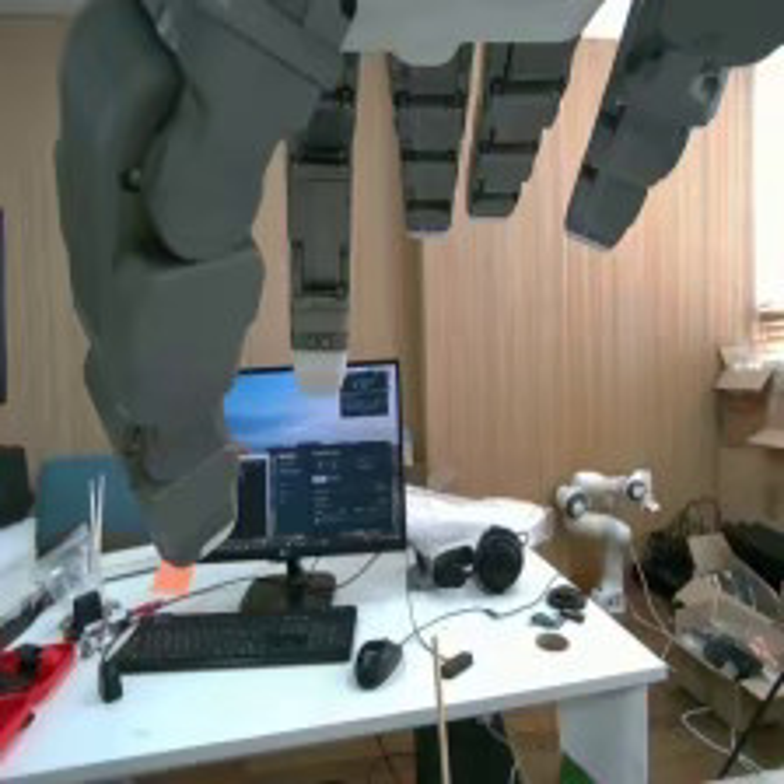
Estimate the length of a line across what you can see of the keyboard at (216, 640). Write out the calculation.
Actual size ≈ 43.0 cm
Endpoints: (123, 644), (350, 635)
Size in the image = √((350 - 123)² + (644 - 635)²) = 227 px
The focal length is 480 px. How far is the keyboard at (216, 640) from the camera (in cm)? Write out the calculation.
Distance = focal length · actual size / size in the image = 480 · 43.0 / 227 = 90.9 cm
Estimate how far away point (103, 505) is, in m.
2.313
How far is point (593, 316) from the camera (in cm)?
286.2
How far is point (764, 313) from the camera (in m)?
3.050
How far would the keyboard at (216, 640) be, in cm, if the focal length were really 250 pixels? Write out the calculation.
Distance = focal length · actual size / size in the image = 250 · 43.0 / 227 = 47.4 cm
